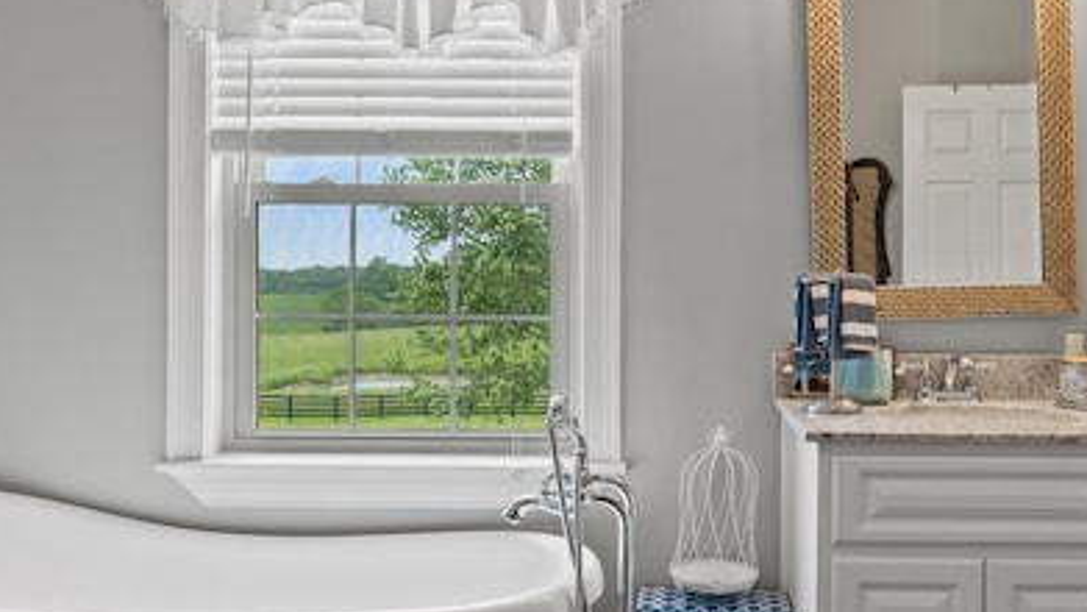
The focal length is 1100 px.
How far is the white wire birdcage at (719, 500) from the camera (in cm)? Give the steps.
Endpoints: (719, 426), (719, 596)
True size ≈ 40.6 cm
Size in pixels = 596 − 426 = 170 px
Distance = focal length × true size / size in pixels = 1100 × 40.6 / 170 = 262.7 cm
